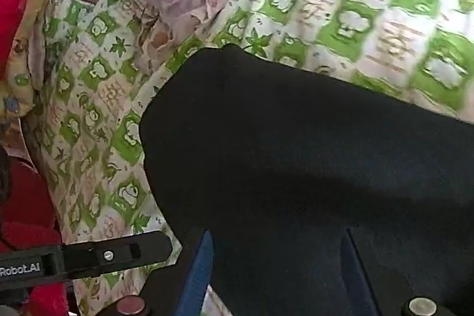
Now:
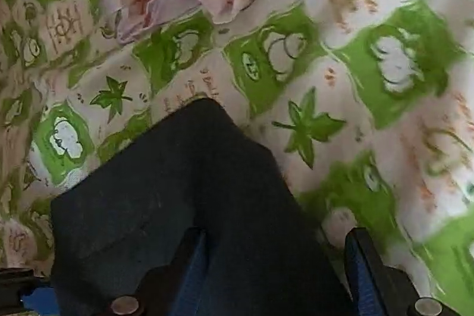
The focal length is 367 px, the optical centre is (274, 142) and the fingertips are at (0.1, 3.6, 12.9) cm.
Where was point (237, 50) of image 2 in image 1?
[217, 38]
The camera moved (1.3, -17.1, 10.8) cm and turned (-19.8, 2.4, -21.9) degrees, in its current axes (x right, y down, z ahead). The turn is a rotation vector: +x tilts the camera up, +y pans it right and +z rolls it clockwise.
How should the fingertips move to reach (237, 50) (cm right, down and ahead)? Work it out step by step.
In image 1: (217, 38)
Lens distortion: small
With the camera's turn undone = (217, 38) rotated by (19.8, -2.4, 21.9) degrees = (268, -140)
Parallax in y = -140 - 50 = -190 px
Pixels from centre = -140 - 142 = -282 px
Depth = (focal length * move down - pixels from centre * move ahead) / parallax = (367 * (-17.1) - (-282) * 10.8) / (-190) = (-6275.7 - (-3045.6)) / (-190) = -3230.1 / (-190) = 17.0 cm
Right of the camera ≈ -1.8 cm
Down from the camera ≈ -4.4 cm
From the fingertips = (right, down, depth) - fingertips = (-1.8, -4.4, 17.0) - (0.1, 3.6, 12.9) = (-1.9, -8.0, 4.1) cm
Is that point where the fingertips would close? no
